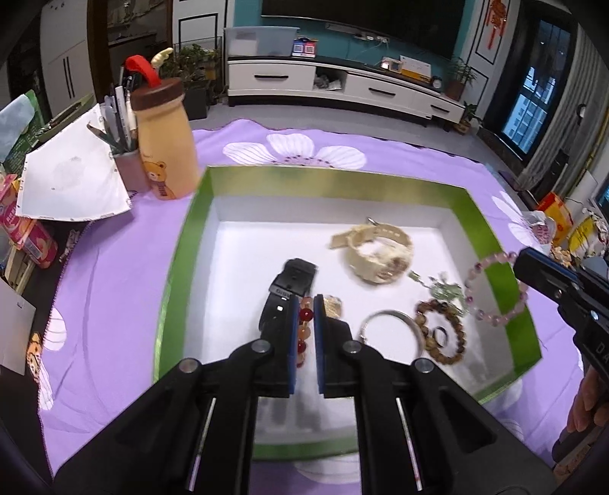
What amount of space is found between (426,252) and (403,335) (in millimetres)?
109

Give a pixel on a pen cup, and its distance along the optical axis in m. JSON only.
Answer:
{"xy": [126, 167], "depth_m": 0.218}

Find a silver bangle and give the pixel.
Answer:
(391, 327)

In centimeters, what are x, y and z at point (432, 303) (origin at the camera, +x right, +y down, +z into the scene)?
(12.7, 6.1, 20.1)

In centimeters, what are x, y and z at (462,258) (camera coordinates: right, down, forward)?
(18.4, 2.0, 22.8)

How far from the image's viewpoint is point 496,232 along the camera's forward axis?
299 mm

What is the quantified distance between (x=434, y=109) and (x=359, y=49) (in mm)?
831

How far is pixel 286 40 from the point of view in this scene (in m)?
1.139

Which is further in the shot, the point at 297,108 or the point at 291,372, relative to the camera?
the point at 297,108

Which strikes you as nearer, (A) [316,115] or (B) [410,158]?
(B) [410,158]

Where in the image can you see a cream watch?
(377, 251)

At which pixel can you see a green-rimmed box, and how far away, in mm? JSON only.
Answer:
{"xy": [178, 267], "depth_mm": 130}

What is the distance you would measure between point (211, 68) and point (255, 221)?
1.749 meters

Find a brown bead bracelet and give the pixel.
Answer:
(443, 331)

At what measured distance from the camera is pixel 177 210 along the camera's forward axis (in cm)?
24.5

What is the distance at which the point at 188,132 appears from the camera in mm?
224

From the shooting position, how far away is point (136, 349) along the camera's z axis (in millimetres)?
146

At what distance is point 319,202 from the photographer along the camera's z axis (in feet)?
0.745

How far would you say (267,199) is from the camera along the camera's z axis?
21.9cm

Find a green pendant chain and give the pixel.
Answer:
(443, 291)

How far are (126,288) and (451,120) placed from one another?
247.2 cm

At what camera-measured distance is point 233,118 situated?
1.349m

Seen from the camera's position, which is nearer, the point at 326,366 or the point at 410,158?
the point at 326,366
